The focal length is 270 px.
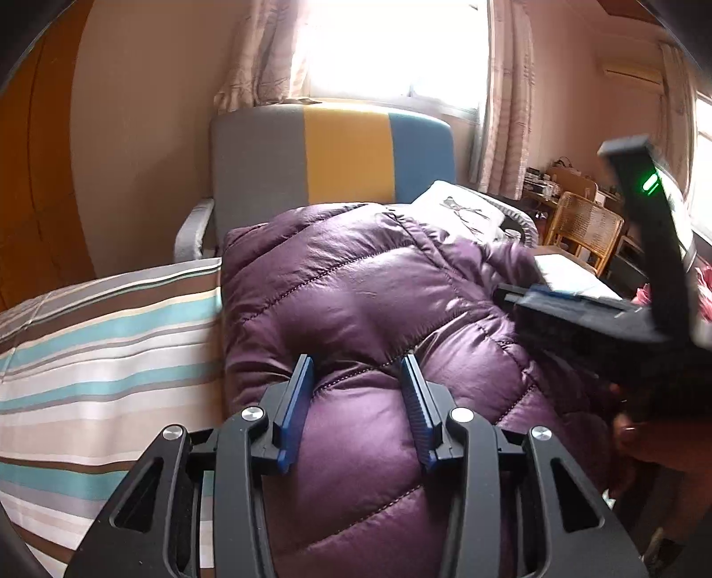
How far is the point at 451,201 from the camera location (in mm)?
876

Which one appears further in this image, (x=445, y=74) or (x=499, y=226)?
(x=445, y=74)

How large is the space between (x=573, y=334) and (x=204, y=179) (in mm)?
1440

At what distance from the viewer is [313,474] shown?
0.08 meters

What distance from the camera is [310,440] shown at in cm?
9.7

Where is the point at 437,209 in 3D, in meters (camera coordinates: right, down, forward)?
(0.269, -0.276, 0.828)

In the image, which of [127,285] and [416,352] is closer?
[416,352]

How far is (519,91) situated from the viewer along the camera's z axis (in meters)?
1.05

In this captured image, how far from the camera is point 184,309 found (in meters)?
0.29

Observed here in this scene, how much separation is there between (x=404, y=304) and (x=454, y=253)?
0.07 metres

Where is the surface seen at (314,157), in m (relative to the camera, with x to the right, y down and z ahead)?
(-0.151, -0.539, 0.979)

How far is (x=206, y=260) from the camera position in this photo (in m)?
0.40

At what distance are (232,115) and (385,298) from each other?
3.617 feet

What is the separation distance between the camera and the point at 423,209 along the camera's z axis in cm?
83.3

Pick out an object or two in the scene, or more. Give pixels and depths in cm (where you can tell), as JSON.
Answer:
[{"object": "puffy purple quilted jacket", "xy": [356, 303], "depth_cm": 15.4}, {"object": "wicker chair", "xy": [588, 227]}]

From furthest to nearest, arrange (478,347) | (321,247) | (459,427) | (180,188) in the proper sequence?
(180,188) > (321,247) > (478,347) > (459,427)

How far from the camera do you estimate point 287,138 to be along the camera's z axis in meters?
0.92

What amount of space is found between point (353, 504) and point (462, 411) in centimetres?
5.0
